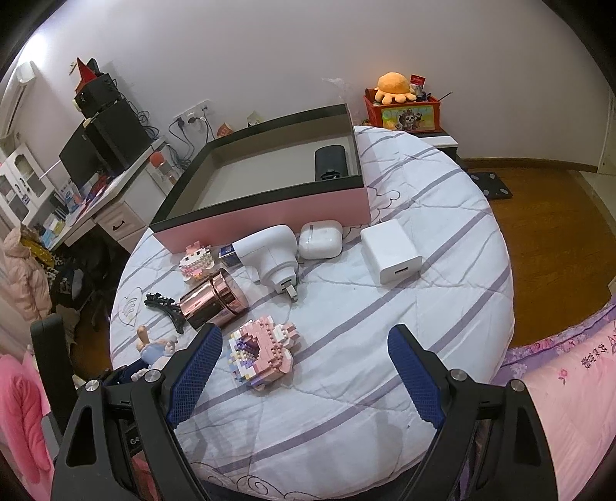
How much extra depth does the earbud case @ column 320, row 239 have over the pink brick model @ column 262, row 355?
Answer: ~56 mm.
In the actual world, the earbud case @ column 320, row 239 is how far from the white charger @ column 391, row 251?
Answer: ~67 mm.
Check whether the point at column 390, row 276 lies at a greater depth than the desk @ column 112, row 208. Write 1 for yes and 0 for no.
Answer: 0
